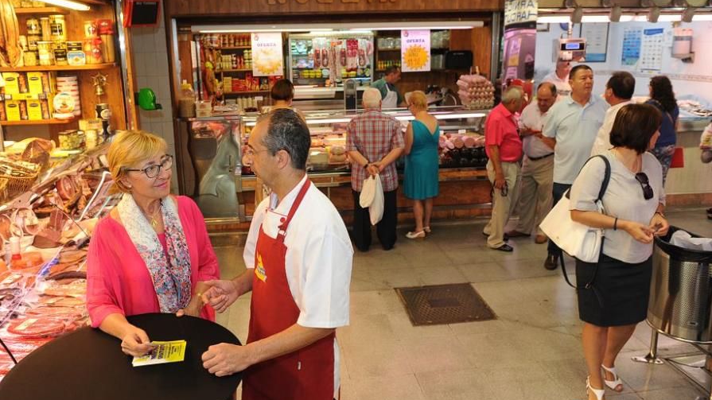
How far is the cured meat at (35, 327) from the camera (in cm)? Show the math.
Opposite edges: (7, 327), (64, 327)
Actual span ~ 28.5 cm
Apparent span = 64 - 7 = 57 px
Focal length ~ 540 px
Distance = focal length * actual span / apparent span = 540 * 28.5 / 57 = 270.0 cm
